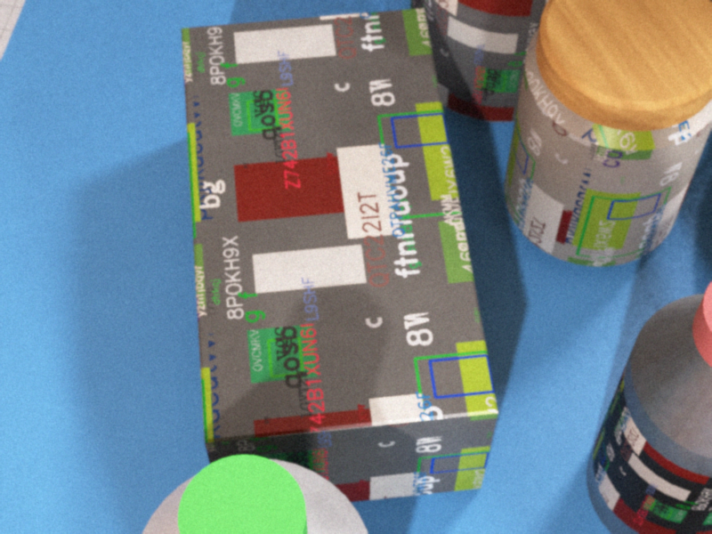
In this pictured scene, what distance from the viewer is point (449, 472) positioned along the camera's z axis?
1.450 feet

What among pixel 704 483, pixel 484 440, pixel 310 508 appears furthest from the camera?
pixel 484 440

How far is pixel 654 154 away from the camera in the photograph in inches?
17.23

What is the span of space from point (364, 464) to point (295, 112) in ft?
0.412

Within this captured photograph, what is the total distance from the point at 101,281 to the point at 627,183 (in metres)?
0.199

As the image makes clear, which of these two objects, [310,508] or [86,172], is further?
[86,172]

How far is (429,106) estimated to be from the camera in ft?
1.523

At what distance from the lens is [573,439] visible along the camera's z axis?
1.538ft

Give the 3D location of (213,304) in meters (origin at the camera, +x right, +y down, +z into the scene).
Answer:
(-0.046, 0.012, 0.423)

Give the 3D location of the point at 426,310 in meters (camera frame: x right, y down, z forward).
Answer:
(0.023, 0.014, 0.422)

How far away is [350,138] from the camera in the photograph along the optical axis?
457 millimetres

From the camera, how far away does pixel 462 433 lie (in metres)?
0.415

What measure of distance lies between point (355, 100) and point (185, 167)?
0.095 meters

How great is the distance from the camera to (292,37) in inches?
18.90

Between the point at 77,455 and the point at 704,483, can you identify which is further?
the point at 77,455

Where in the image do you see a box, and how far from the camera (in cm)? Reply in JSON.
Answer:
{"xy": [334, 255], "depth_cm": 43.2}

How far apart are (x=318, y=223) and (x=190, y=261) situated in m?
0.086

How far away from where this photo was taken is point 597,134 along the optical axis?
43.5 cm
